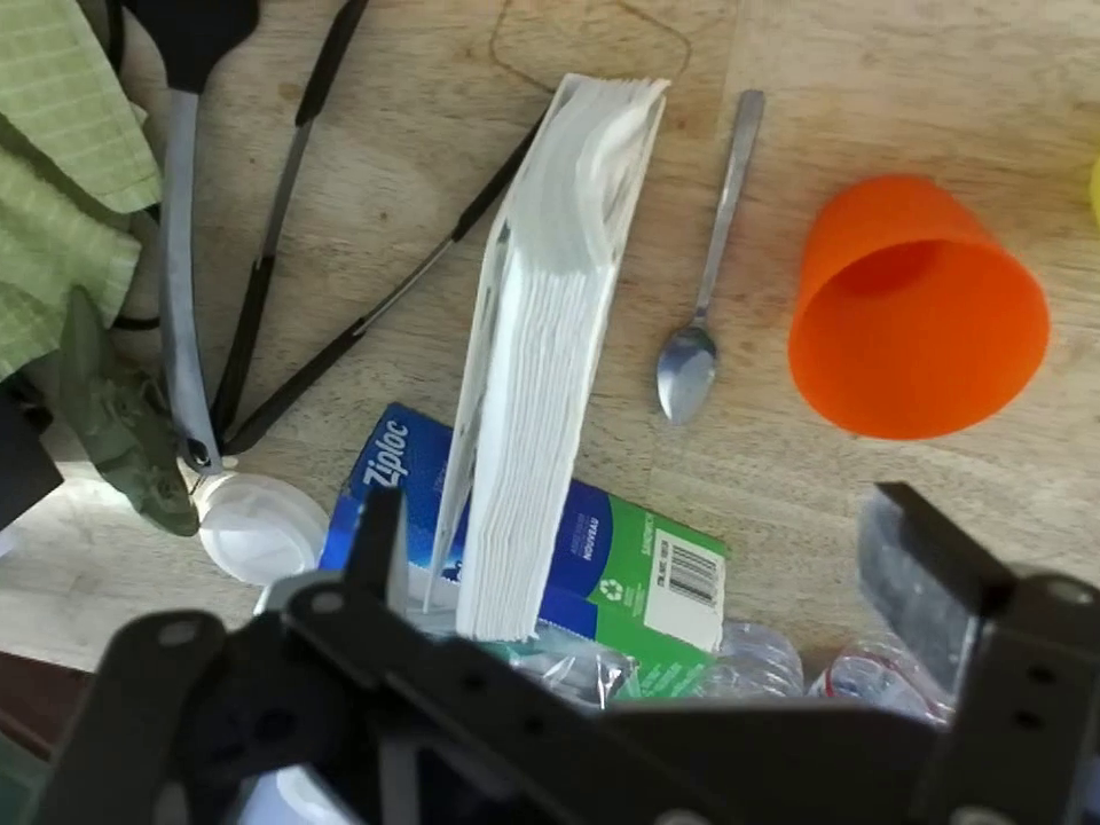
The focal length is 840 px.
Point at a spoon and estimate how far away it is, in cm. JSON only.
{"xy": [691, 356], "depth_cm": 38.1}
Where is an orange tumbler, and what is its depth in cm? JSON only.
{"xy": [920, 328], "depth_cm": 32.8}
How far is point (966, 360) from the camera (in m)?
0.30
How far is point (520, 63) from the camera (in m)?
0.34
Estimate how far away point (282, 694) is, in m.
0.11
